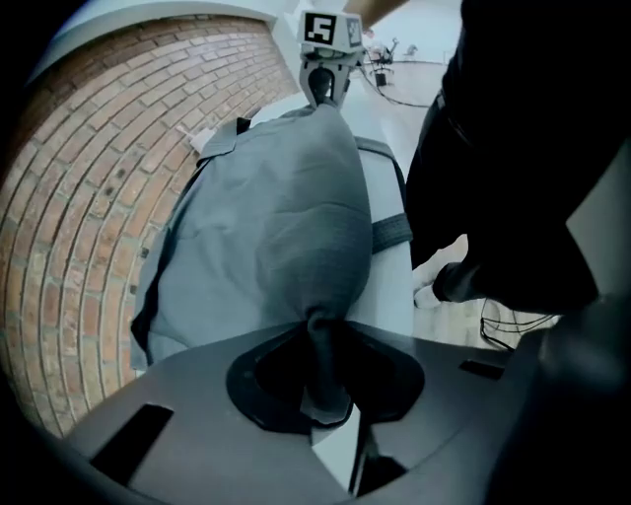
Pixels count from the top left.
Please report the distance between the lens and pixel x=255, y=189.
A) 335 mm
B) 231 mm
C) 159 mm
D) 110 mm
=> C
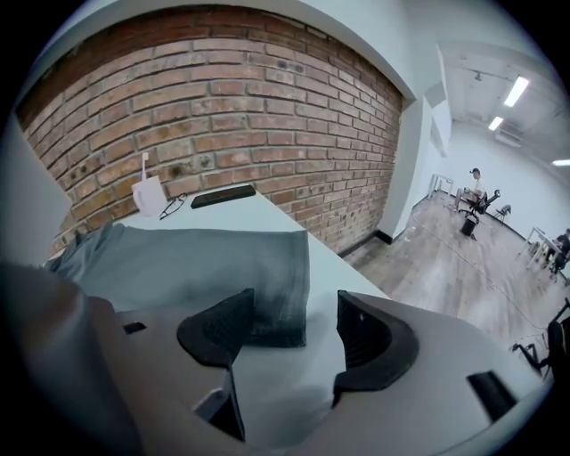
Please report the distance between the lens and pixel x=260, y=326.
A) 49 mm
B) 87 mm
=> B
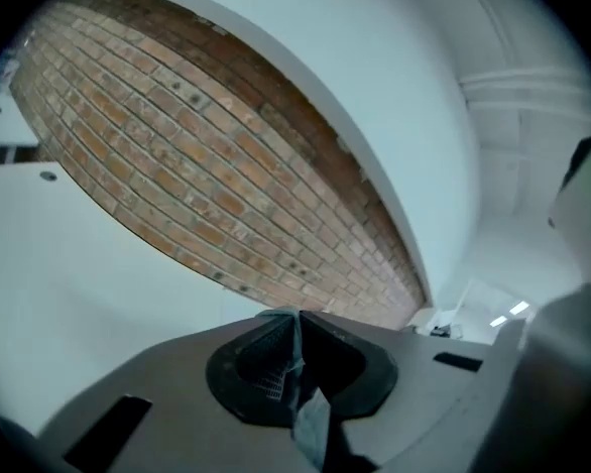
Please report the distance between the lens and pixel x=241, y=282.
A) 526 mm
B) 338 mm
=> A
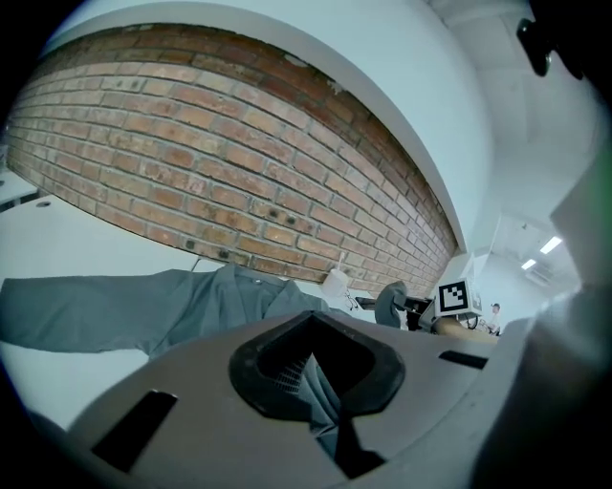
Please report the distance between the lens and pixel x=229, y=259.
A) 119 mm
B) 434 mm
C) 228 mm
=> B
